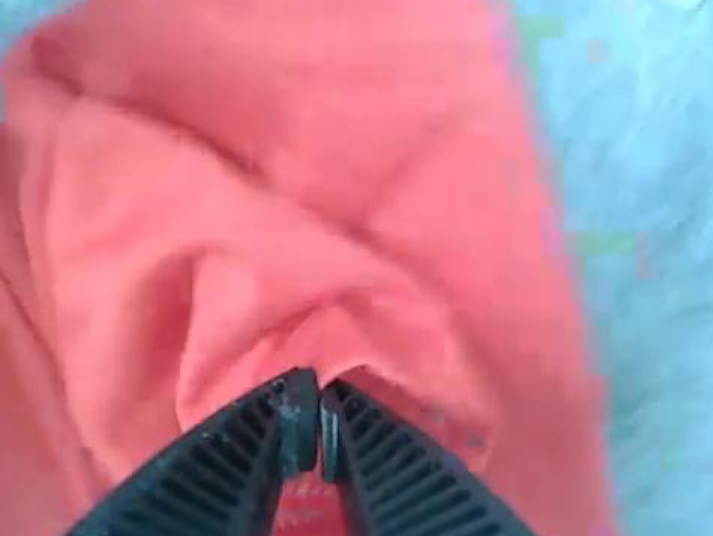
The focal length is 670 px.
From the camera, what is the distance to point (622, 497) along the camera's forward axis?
7.03 inches

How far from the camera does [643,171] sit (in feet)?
0.519

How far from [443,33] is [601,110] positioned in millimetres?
41

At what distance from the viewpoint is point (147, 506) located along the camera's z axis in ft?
0.295

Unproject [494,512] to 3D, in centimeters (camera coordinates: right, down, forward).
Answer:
(1.9, 3.3, 9.2)

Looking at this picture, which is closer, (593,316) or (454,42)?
(454,42)

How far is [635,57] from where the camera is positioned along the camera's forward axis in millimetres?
151

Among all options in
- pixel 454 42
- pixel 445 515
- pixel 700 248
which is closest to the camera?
pixel 445 515

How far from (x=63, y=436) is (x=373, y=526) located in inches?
3.84

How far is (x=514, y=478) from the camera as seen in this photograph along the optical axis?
0.519 ft

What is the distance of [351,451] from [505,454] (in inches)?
2.40

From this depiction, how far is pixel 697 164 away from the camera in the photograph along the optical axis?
159 millimetres

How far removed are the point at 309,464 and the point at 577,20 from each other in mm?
108

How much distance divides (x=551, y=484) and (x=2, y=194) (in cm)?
13.9

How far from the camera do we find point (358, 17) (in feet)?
0.445

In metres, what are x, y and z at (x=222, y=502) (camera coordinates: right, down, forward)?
(-0.019, 0.033, 0.095)

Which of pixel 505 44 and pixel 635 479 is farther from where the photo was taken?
pixel 635 479

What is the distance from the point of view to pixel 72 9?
0.138 meters

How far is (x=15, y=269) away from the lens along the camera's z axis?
5.80 inches

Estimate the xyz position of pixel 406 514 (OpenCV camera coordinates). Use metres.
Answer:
(0.007, 0.034, 0.092)

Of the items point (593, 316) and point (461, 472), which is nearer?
point (461, 472)

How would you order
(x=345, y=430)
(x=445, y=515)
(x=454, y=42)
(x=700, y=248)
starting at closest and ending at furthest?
(x=445, y=515)
(x=345, y=430)
(x=454, y=42)
(x=700, y=248)

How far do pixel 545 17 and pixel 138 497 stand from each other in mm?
123
